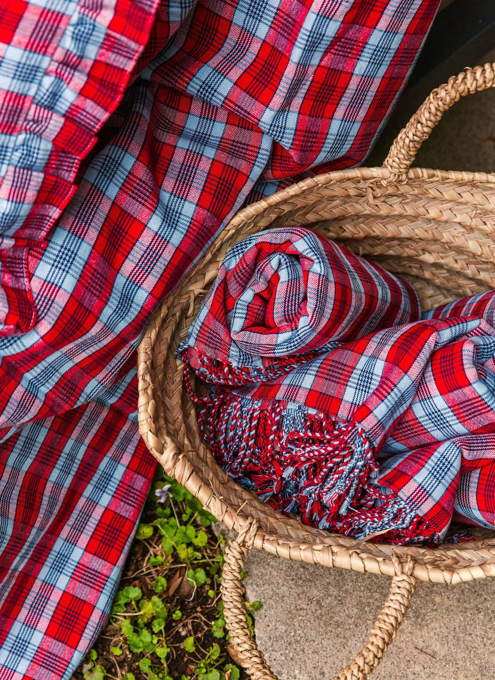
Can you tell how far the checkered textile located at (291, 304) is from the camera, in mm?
Estimated at 781 millimeters.
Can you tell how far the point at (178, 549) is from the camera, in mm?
Estimated at 964 millimeters.
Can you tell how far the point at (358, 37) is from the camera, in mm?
Estimated at 754 millimeters.
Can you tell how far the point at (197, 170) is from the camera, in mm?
Estimated at 812 millimeters.
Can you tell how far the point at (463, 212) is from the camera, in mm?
Estimated at 844 millimeters.
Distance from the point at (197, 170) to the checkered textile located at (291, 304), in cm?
About 17.4 centimeters.
